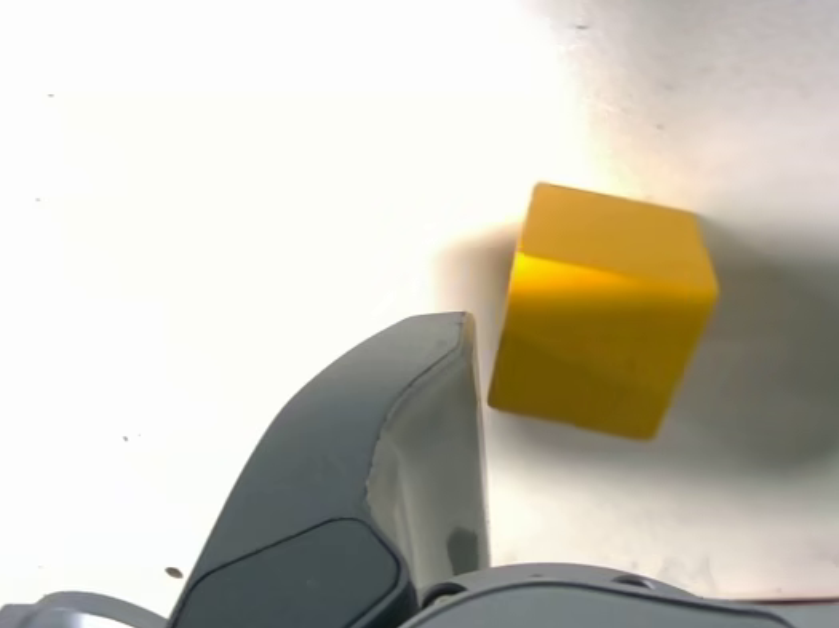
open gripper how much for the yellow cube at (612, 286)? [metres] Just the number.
0.039
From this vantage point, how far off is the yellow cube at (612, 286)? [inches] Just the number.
4.8
